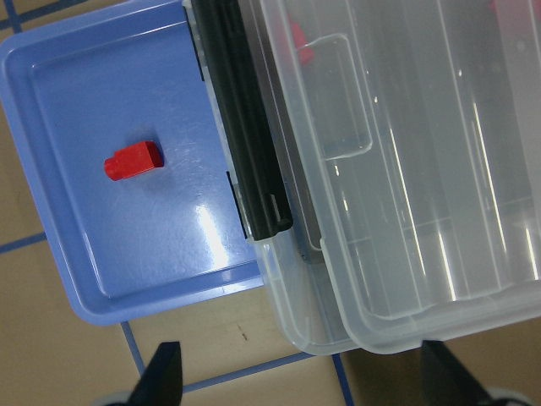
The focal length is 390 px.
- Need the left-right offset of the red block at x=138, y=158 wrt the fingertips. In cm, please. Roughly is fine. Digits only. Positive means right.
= -16
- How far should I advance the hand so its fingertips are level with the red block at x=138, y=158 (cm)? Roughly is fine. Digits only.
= 28
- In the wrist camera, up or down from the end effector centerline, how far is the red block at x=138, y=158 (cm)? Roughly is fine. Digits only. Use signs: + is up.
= 8
